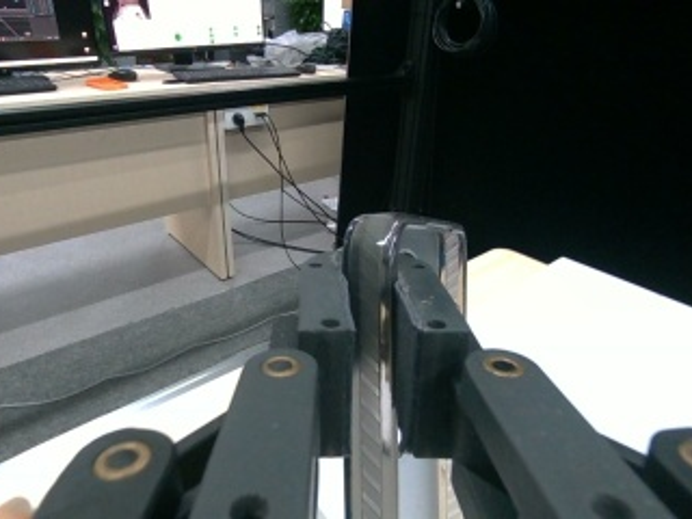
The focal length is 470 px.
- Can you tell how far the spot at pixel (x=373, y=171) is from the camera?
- The depth is 1.562 m.
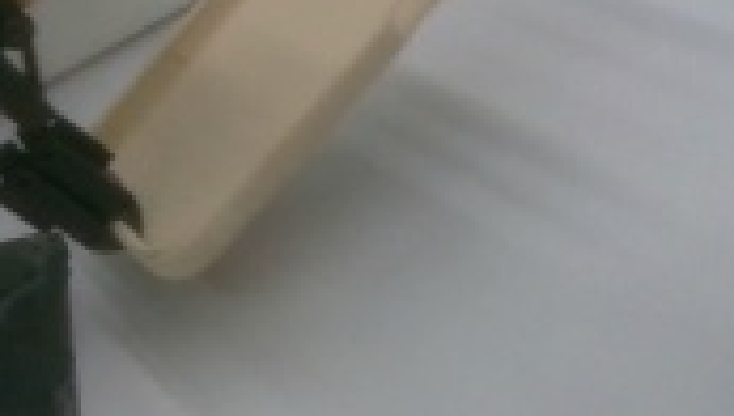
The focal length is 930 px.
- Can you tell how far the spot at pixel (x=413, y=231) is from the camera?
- The depth is 0.290 m.
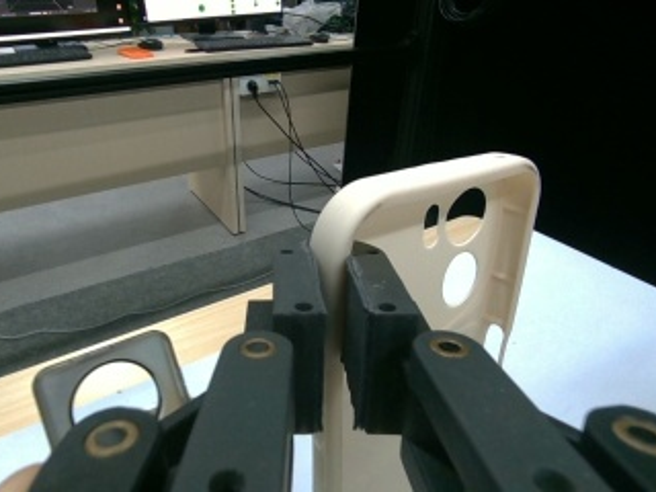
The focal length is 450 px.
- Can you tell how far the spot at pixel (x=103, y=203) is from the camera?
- The depth is 2.122 m.
